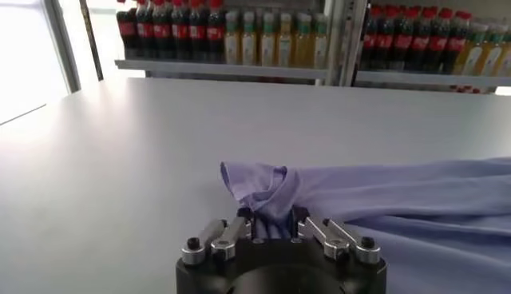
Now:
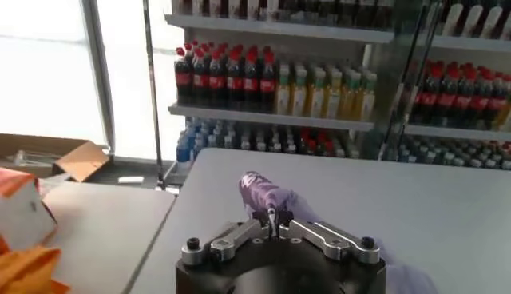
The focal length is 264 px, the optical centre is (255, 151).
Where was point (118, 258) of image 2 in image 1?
out of view
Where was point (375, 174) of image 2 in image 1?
[284, 93]
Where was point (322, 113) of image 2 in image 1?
[273, 60]
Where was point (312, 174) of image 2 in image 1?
[213, 92]
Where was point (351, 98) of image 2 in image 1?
[303, 43]
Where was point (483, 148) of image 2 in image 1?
hidden
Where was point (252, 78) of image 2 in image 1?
[198, 25]
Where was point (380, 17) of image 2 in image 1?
out of view
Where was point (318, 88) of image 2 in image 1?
[267, 33]
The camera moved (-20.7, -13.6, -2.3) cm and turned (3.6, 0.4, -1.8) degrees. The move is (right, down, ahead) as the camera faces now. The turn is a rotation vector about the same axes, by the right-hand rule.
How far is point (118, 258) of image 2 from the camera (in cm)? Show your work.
Same point in image 1: out of view, so can't triangulate
Depth by eye: about 33.7 cm
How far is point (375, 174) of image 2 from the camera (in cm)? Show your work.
Same point in image 1: (284, 93)
Lens distortion: small
Without the rotation = (284, 93) rotated by (-3.6, -0.4, 1.8) degrees = (283, 111)
Disparity in x = 283 - 375 = -92 px
Pixels from centre = 283 - 255 = 28 px
Depth = (focal length * move right - pixels from centre * move ahead) / disparity = (264 * (-20.7) - 28 * (-2.3)) / (-92) = (-5464.8 - (-64.4)) / (-92) = -5400.4 / (-92) = 58.7 cm
